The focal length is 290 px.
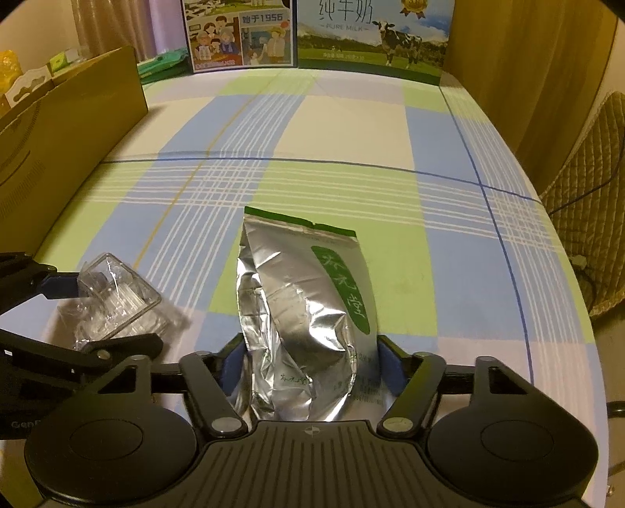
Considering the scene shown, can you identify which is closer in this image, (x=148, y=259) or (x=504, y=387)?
(x=504, y=387)

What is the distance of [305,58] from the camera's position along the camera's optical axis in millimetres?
443

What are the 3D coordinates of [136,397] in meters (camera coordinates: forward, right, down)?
(0.060, -0.044, 0.032)

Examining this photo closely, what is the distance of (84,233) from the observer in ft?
0.730

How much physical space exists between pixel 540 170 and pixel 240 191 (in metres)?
0.948

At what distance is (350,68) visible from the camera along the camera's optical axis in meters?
0.449

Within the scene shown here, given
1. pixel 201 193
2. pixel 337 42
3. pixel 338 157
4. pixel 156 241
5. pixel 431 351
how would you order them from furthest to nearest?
pixel 337 42
pixel 338 157
pixel 201 193
pixel 156 241
pixel 431 351

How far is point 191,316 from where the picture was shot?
177 millimetres

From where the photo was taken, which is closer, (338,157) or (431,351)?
(431,351)

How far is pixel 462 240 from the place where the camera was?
0.216 metres

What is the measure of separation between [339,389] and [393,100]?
16.47 inches

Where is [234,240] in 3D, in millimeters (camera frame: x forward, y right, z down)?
(215, -56, -23)

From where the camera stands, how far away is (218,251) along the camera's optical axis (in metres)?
0.208

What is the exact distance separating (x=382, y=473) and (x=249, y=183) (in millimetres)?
251

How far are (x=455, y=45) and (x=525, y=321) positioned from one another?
631 mm

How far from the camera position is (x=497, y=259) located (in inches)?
8.05

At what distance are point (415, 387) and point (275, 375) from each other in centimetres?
6.0

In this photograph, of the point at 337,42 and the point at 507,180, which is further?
the point at 337,42

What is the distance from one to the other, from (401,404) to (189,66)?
0.664m

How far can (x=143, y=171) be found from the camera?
276mm

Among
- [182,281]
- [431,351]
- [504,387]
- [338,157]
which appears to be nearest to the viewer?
[504,387]

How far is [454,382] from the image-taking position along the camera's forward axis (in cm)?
7.9

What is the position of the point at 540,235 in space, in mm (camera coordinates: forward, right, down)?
(222, 227, -34)
